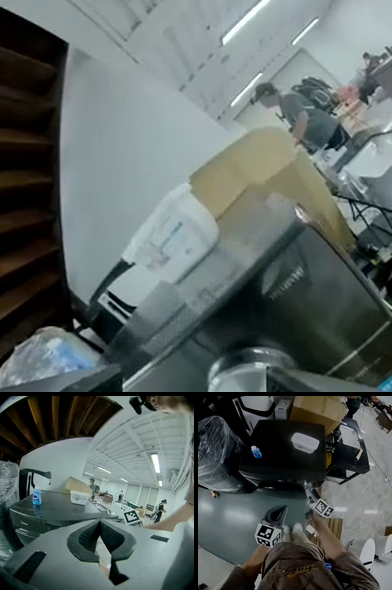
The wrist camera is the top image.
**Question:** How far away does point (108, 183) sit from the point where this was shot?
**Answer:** Roughly 1.637 m from the viewpoint.

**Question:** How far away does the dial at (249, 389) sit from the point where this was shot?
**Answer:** Roughly 0.104 m from the viewpoint.

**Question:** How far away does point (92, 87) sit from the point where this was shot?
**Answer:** Roughly 1.648 m from the viewpoint.

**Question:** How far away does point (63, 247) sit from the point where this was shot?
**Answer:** Roughly 1.682 m from the viewpoint.

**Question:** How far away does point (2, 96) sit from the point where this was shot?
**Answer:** Roughly 1.091 m from the viewpoint.

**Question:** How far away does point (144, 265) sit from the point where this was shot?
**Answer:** Roughly 0.360 m from the viewpoint.

